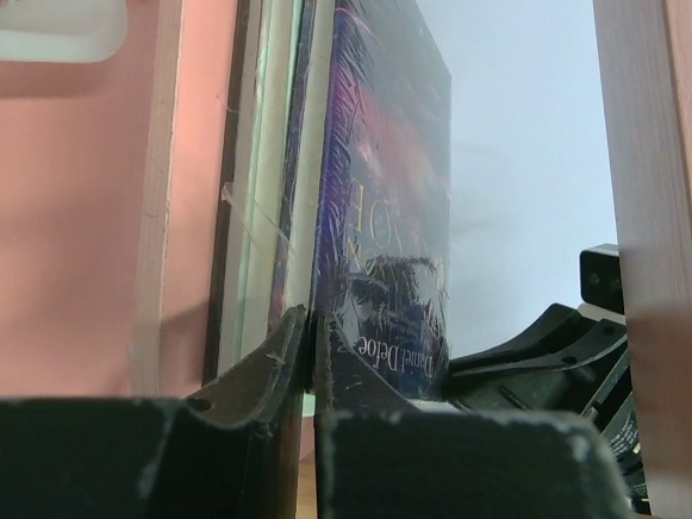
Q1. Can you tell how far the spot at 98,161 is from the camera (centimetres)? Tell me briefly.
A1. The camera sees the spot at 98,161 at a depth of 32.8 cm.

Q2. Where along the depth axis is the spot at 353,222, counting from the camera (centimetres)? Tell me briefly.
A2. The estimated depth of the spot at 353,222 from the camera is 17.9 cm.

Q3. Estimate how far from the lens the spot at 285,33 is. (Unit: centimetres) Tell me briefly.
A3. The distance from the camera to the spot at 285,33 is 19.6 cm.

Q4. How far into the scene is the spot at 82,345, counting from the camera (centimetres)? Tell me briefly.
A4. Seen from the camera, the spot at 82,345 lies at a depth of 30.6 cm.

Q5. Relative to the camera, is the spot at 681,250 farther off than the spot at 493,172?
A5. No.

